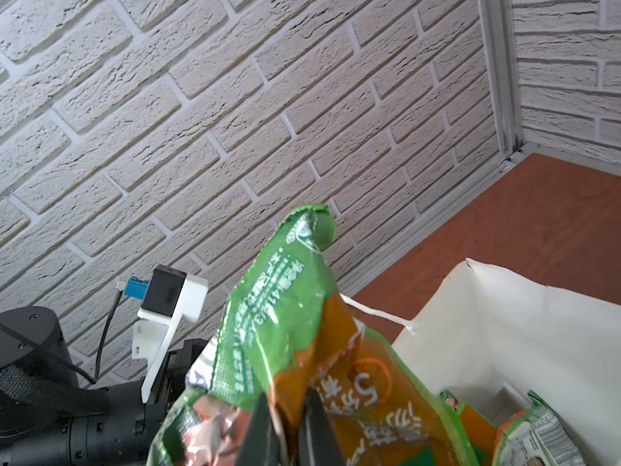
Estimate how far from the lens the surface at 25,102 is.
=> 0.395 m
Estimate how far from the lens the surface at 601,216 is.
=> 0.522 m
Estimate how far from the lens the surface at 318,1 is.
=> 0.480 m
Estimate how far from the lens the surface at 153,61 is.
=> 0.431 m
Estimate how far from the lens the surface at 29,46 is.
=> 0.374 m
Estimate how far from the lens the surface at 34,122 is.
=> 0.408 m
